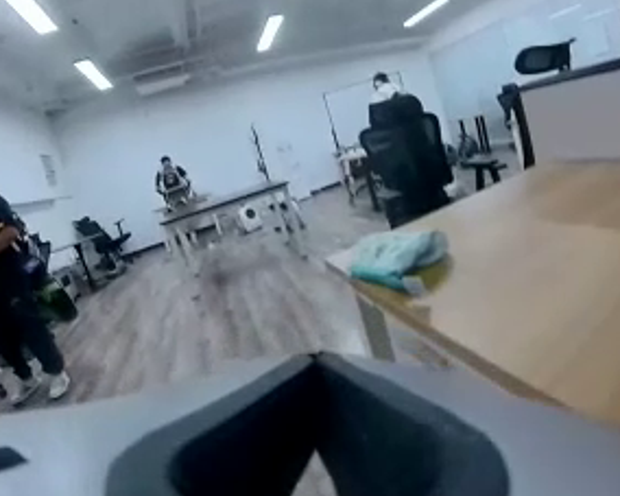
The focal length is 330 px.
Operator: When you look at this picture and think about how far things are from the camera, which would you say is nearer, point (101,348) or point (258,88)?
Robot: point (101,348)
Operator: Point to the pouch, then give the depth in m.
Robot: (398,258), 0.49 metres
